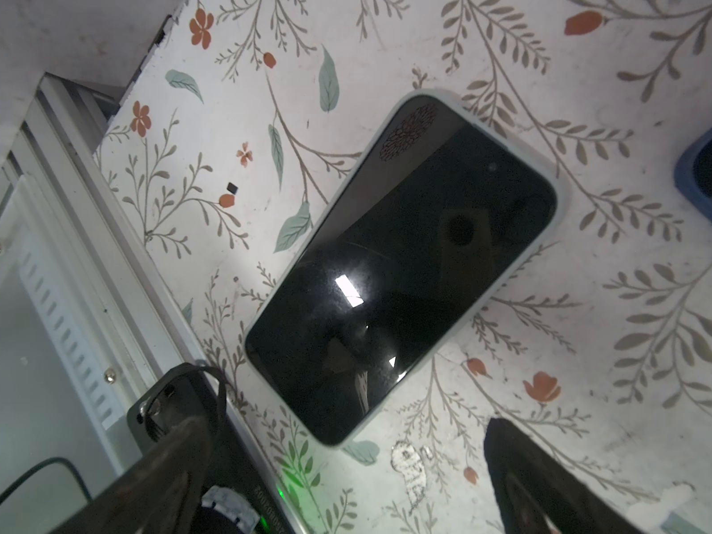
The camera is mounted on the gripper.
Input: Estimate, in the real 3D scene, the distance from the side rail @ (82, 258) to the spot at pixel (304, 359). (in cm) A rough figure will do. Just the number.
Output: 19
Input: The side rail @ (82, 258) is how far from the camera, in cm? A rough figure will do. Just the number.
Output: 21
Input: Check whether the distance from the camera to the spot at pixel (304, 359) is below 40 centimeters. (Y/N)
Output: Y.
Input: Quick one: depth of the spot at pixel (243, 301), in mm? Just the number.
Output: 168
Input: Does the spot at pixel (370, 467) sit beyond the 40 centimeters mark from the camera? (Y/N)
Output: N.
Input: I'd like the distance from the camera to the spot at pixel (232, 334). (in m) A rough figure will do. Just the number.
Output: 0.17
